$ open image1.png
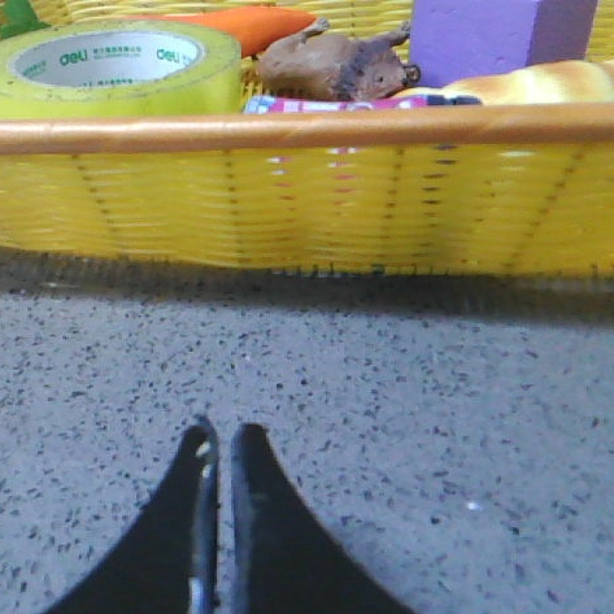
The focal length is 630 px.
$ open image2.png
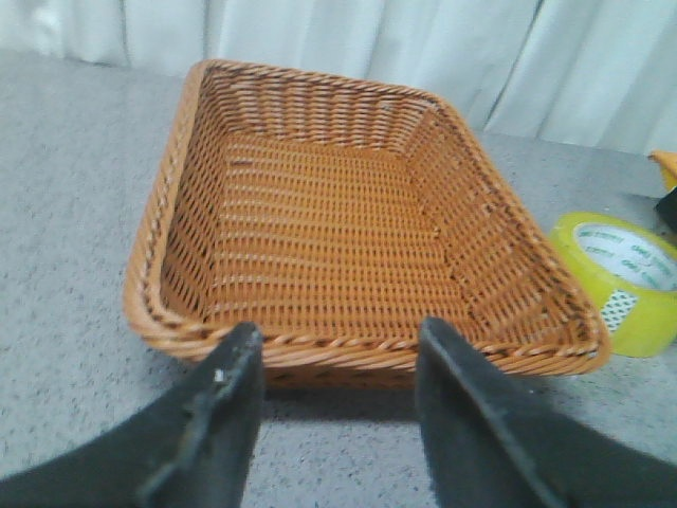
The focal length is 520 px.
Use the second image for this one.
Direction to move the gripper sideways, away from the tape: left.
